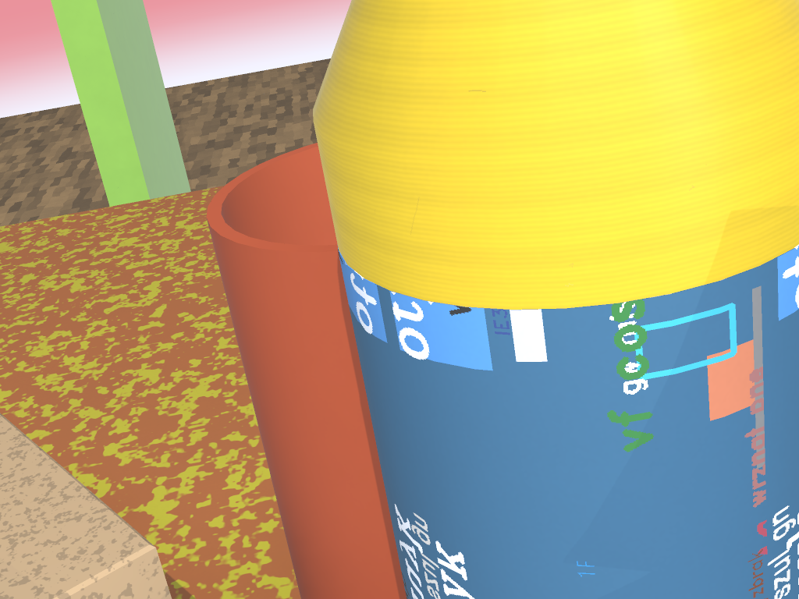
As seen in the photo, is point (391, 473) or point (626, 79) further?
point (391, 473)

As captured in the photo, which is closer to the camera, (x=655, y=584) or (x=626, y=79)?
(x=626, y=79)

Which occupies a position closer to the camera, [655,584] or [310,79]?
[655,584]

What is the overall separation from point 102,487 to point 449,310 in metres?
0.218

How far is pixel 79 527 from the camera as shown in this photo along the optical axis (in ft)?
0.757

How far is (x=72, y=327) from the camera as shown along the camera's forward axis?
1.419 feet

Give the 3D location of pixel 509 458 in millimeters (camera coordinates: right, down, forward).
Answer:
(14, 20, 138)

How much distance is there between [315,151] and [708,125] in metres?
0.146

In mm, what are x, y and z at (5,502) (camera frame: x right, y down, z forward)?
(-88, 45, 244)

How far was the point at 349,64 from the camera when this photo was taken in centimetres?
13.7

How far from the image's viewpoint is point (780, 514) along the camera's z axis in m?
0.145

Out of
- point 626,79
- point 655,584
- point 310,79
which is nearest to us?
point 626,79

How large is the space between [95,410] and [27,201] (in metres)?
3.169

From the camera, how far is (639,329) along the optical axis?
12.7 centimetres

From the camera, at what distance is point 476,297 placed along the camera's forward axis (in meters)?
0.129

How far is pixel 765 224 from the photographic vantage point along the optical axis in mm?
127

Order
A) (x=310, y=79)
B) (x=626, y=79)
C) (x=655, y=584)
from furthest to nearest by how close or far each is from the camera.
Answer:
(x=310, y=79) > (x=655, y=584) > (x=626, y=79)

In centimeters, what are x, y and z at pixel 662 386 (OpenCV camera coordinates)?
(3.1, 1.0, 13.0)

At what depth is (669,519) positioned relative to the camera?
0.453ft

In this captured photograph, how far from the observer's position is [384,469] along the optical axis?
16.5 centimetres

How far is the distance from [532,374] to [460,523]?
0.028 metres

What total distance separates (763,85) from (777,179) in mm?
11

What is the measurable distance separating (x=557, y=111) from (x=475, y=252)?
0.062ft
